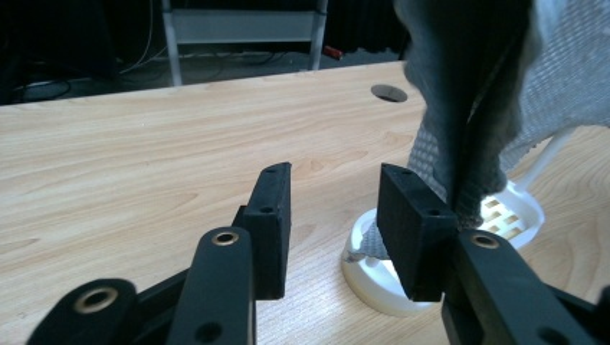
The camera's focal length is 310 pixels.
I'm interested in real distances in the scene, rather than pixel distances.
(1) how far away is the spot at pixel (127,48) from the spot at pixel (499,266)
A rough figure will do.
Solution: About 193 cm
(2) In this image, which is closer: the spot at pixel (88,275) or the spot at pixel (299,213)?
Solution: The spot at pixel (88,275)
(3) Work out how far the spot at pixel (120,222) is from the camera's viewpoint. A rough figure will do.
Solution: About 21 cm
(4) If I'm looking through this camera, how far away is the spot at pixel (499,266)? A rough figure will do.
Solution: About 6 cm
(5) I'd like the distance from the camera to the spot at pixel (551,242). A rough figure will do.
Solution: About 25 cm
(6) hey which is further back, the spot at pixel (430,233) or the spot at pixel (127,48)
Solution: The spot at pixel (127,48)
